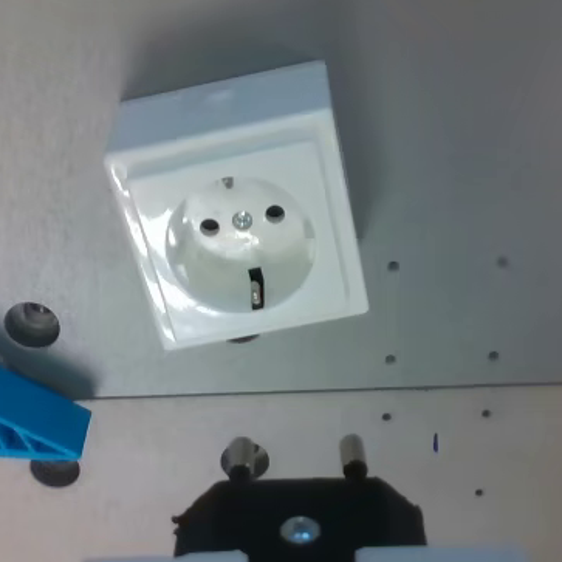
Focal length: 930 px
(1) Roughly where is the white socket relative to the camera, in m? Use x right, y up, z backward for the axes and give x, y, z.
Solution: (-0.014, 0.038, -0.234)
